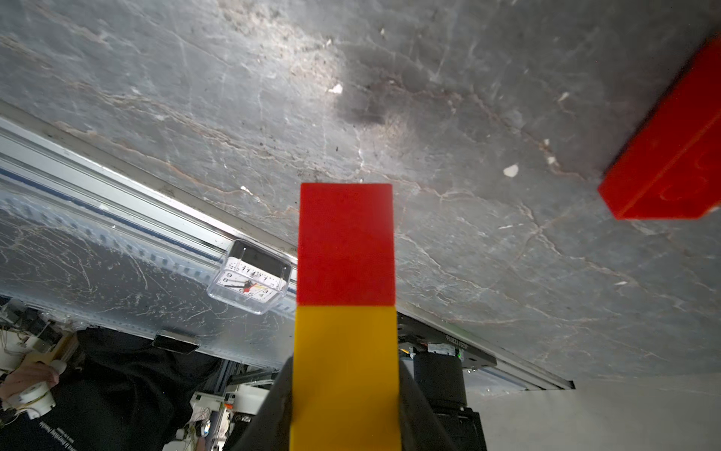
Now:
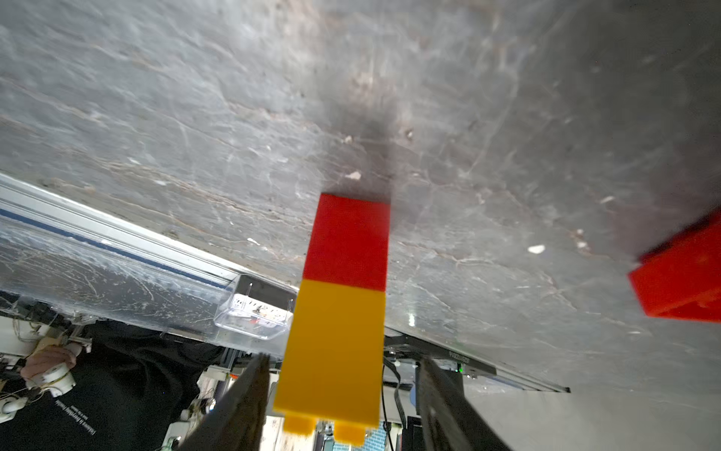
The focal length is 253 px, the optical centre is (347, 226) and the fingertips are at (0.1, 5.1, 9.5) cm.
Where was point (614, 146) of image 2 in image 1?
[558, 28]
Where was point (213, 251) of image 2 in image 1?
[207, 210]
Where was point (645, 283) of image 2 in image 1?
[612, 190]
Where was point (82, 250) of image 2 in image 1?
[79, 219]
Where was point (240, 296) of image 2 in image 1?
[233, 260]
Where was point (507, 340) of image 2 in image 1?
[501, 311]
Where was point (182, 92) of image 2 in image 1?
[182, 1]
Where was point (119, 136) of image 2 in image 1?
[123, 60]
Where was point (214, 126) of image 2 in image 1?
[210, 39]
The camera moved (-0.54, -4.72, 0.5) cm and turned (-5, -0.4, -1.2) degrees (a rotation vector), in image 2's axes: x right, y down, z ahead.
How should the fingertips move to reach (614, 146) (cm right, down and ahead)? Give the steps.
Match in image 1: (558, 28)
Lens distortion: small, but non-square pixels can throw off triangulation
Depth ≈ 7.7 cm
Right of the camera = (x - centre x) * depth / focal length = (614 - 347) * 7.7 / 253 = 8.1 cm
Down from the camera = (y - centre y) * depth / focal length = (146 - 226) * 7.7 / 253 = -2.4 cm
From the fingertips = (right, down, depth) - fingertips = (8.1, -2.4, 7.7) - (0.1, 5.1, 9.5) = (8.0, -7.5, -1.8) cm
Between the fingers? no
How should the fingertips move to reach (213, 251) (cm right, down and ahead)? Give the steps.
Match in image 1: (207, 210)
Lens distortion: small
Without the rotation = (207, 210) rotated by (5, 0.4, 1.2) degrees = (209, 185)
Parallax in y = 185 - 251 = -66 px
Pixels from centre = 185 - 226 = -41 px
Depth = (focal length * move down - pixels from centre * move ahead) / parallax = (253 * (-4.72) - (-41) * 0.5) / (-66) = (-1194.16 - (-20.5)) / (-66) = -1173.66 / (-66) = 17.8 cm
Right of the camera ≈ -9.5 cm
Down from the camera ≈ 1.6 cm
From the fingertips = (right, down, depth) - fingertips = (-9.5, 1.6, 17.8) - (0.1, 5.1, 9.5) = (-9.6, -3.5, 8.3) cm
Between the fingers? no
